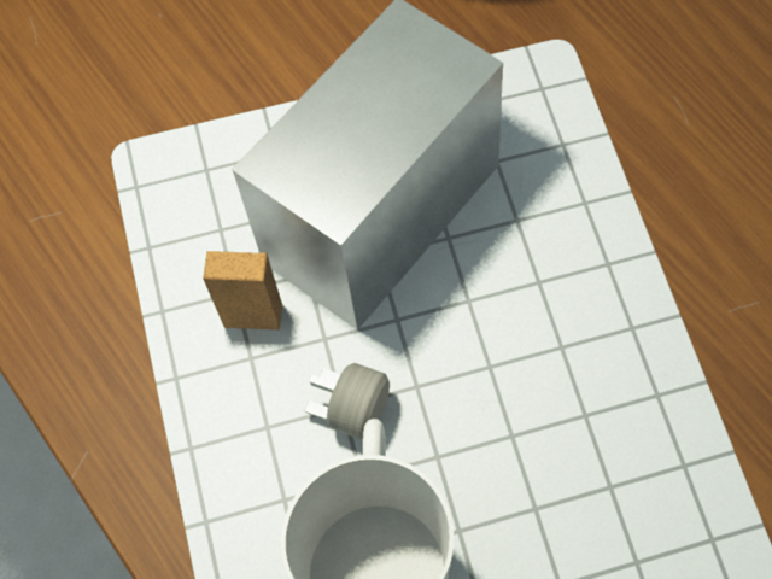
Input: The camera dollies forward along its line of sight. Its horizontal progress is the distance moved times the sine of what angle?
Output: Around 25 degrees.
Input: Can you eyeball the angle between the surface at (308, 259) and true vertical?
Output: Around 0 degrees.
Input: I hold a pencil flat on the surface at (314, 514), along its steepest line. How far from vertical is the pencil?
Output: Around 3 degrees.
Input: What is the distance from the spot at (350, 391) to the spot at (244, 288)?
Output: Around 85 mm.
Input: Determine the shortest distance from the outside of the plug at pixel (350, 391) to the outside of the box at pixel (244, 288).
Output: Around 42 mm.
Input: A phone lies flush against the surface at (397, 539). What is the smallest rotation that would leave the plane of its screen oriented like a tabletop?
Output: Around 0 degrees.
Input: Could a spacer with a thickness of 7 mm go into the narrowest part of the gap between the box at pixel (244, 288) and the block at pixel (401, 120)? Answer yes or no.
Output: Yes.
